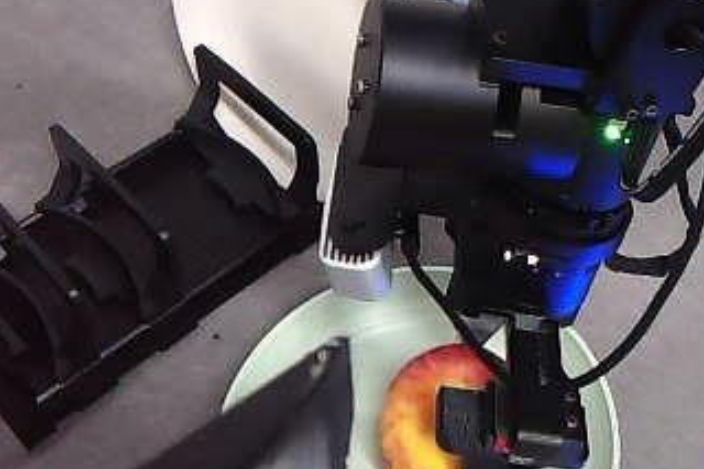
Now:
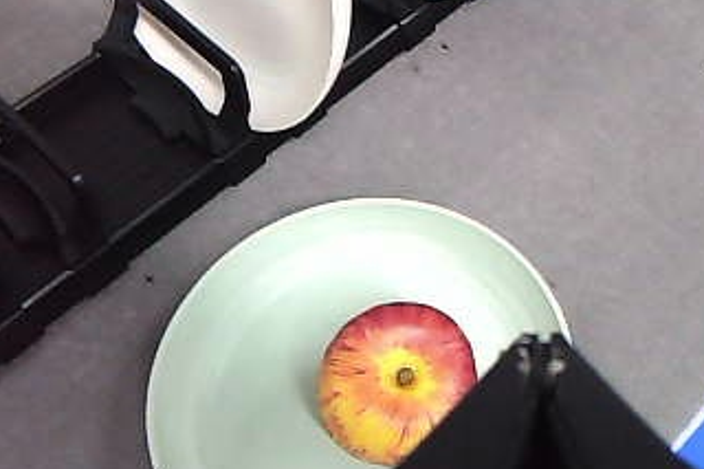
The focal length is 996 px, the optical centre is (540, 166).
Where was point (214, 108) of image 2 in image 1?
[284, 181]
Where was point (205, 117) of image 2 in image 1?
[275, 189]
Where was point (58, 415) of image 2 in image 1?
[127, 460]
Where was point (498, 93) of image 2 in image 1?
hidden
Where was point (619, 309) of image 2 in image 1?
[658, 379]
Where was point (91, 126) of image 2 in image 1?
[169, 196]
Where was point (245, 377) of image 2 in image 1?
hidden
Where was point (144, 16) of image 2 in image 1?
[225, 97]
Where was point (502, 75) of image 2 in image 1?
hidden
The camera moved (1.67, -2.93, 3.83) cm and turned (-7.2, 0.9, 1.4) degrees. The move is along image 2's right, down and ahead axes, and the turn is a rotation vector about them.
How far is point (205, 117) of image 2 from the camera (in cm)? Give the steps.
Match in image 1: (275, 189)
Lens distortion: small
Corrected for the turn = (275, 189) rotated by (7.2, -0.9, -1.4) degrees = (256, 70)
Shift in x = 256 - 205 = 51 px
Pixels from centre = 256 - 540 = -284 px
Depth = (focal length * move right - pixels from centre * move ahead) / shift = (996 * 1.67 - (-284) * 3.83) / 51 = (1663.32 - (-1087.72)) / 51 = 2751.04 / 51 = 53.9 cm
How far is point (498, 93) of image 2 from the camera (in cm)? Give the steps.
Match in image 1: hidden, so can't triangulate
Depth ~ 60.0 cm
